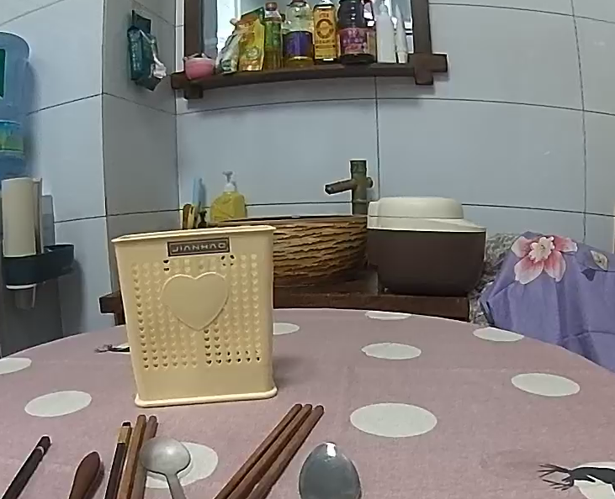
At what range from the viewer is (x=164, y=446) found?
13.00 inches

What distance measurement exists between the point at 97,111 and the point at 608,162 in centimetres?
135.7

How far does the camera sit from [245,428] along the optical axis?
15.54 inches

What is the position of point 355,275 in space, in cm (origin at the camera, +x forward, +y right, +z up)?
(117.6, 10.9, -5.9)

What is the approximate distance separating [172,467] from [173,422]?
0.311 ft

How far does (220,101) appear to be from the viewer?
1.503m

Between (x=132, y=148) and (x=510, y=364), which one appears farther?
(x=132, y=148)

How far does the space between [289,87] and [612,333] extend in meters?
1.065

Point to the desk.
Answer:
[545,495]

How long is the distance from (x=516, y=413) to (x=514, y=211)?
1081mm

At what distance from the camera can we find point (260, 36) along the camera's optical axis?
137.4 cm

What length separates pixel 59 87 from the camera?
3.781 feet

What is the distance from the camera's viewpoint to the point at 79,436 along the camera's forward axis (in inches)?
14.83

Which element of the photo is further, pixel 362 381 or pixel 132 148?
pixel 132 148

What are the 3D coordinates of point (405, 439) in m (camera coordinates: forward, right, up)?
(0.364, 0.075, -0.141)

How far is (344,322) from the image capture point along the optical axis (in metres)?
0.765

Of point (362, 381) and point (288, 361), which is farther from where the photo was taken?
point (288, 361)

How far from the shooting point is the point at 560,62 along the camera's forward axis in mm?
1306
